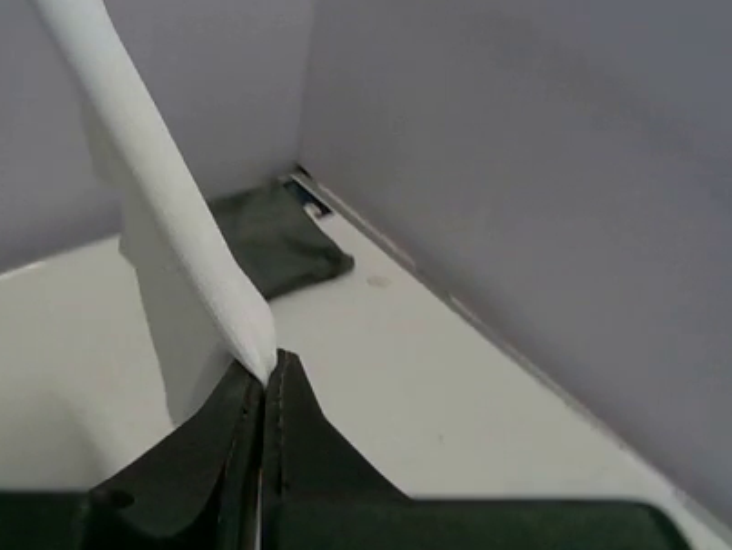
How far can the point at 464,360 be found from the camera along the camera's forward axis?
937 millimetres

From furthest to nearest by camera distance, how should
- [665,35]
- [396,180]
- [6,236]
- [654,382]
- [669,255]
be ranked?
[396,180] > [6,236] > [654,382] > [669,255] > [665,35]

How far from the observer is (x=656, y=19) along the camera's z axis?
2.306 feet

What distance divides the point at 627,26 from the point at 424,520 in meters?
0.779

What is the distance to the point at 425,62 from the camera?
93.5 centimetres

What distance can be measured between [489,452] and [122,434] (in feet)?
1.364

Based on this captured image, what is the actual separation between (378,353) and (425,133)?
305mm

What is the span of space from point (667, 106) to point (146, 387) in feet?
2.071

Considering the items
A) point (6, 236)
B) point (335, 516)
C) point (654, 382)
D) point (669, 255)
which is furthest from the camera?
point (6, 236)

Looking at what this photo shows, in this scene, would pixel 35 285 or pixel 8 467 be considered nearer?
pixel 8 467

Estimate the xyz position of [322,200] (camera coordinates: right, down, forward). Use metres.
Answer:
(-0.073, -0.120, 1.158)

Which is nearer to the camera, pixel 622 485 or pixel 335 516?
pixel 335 516

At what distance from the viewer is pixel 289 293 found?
3.167 ft

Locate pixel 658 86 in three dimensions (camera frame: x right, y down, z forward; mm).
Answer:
(285, -185, 724)

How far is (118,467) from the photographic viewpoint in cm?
72.6

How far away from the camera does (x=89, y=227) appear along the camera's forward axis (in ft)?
3.313

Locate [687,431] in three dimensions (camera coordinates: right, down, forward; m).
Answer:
(0.364, 0.178, 0.838)

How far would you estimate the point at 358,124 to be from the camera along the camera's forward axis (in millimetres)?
1076

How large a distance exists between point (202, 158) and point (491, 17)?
479mm

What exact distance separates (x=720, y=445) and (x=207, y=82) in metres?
0.793

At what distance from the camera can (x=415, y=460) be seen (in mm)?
804

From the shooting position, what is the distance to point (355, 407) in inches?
33.23

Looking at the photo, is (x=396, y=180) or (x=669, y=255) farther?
(x=396, y=180)
